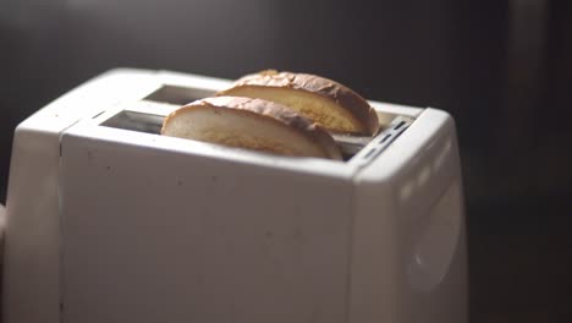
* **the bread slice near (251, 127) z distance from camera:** 30.3 inches
